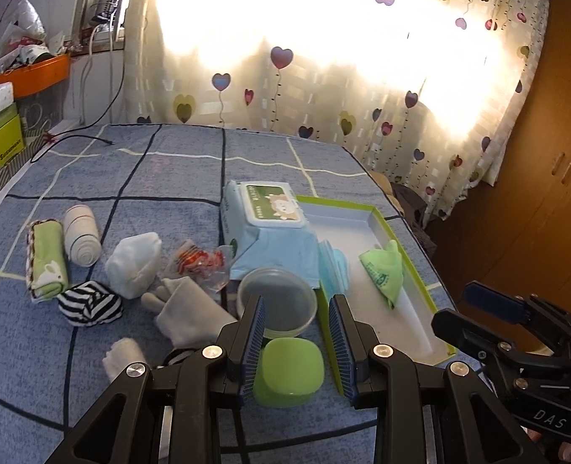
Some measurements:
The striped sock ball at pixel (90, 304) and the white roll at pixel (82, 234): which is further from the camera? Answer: the white roll
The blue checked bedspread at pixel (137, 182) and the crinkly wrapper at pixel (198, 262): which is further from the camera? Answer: the blue checked bedspread
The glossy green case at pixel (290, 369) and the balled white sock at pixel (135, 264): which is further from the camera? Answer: the balled white sock
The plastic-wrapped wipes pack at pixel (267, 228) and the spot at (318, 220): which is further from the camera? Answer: the spot at (318, 220)
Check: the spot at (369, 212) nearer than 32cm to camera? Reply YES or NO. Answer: NO
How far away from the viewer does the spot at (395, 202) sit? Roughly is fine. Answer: 67cm
